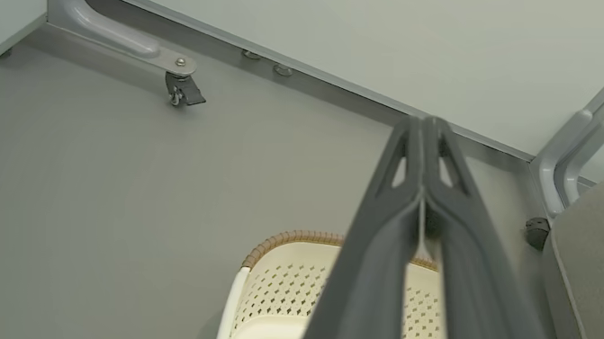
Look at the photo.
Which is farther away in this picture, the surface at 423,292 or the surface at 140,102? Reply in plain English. The surface at 140,102 is the farther one.
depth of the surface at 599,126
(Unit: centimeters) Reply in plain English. 80.1cm, roughly.
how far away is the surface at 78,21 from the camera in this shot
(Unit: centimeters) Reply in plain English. I'd say 68.3cm.
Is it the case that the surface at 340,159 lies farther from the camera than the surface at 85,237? Yes.
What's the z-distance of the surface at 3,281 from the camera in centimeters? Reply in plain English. 54.1cm or so.
